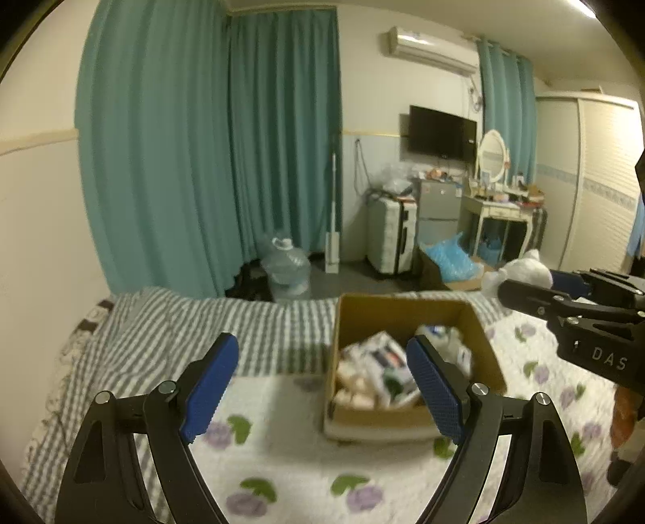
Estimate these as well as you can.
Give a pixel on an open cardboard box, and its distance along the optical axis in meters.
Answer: (403, 310), 0.4 meters
